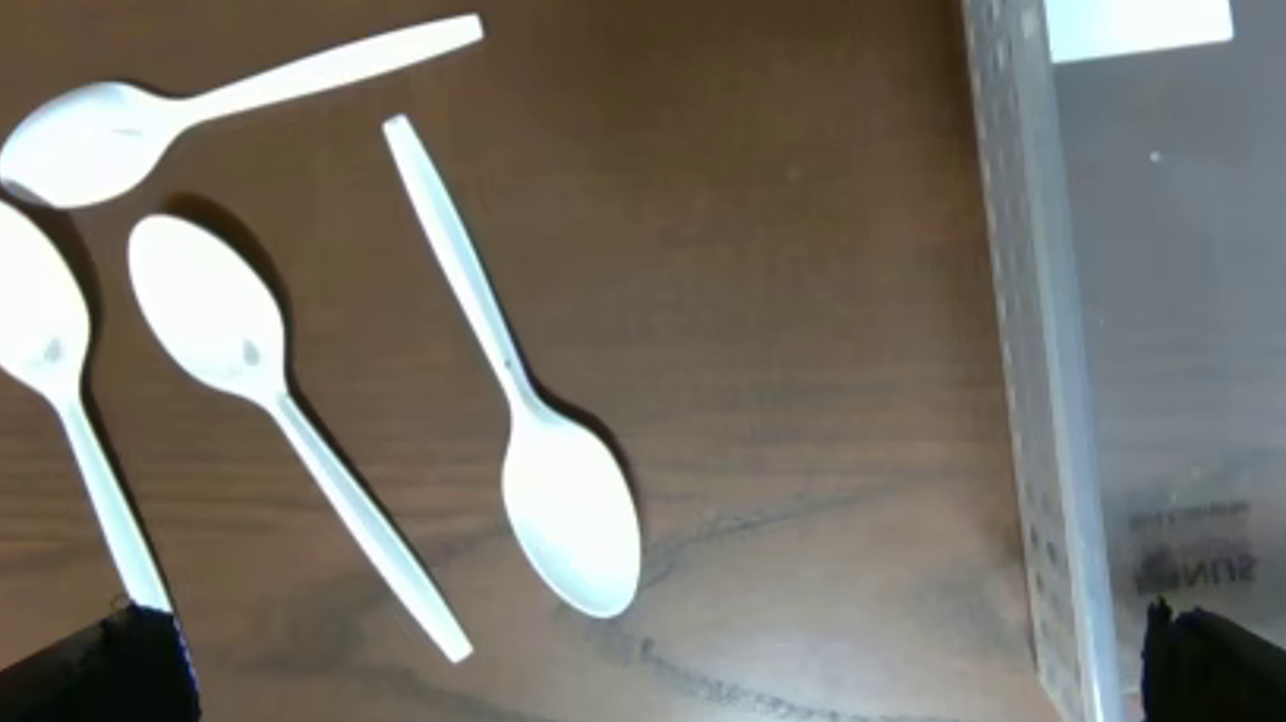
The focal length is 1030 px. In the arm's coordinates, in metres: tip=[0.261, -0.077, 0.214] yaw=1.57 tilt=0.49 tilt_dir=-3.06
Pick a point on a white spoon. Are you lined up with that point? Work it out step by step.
White spoon: pixel (20, 288)
Spot straight below the gripper: (682, 438)
Gap right in the picture ≈ -0.213 m
Gap up in the picture ≈ 0.045 m
Picture right, in the arm's axes = (cos(yaw), sin(yaw)) = (cos(1.57), sin(1.57)) = (0.001, 1.000)
Picture up, in the arm's axes = (-sin(yaw), cos(yaw)) = (-1.000, 0.001)
Move = gap right × picture right + gap up × picture up = -0.213 × (0.001, 1.000) + 0.045 × (-1.000, 0.001) = (-0.045, -0.213) m
Goal = tip + move = (0.261, -0.077) + (-0.045, -0.213) = (0.216, -0.290) m
Length of the move = √((-0.045)² + (-0.213)²) = 0.218 m
Lined up (within 0.02 m)? 0.218 ≥ 0.02, so no
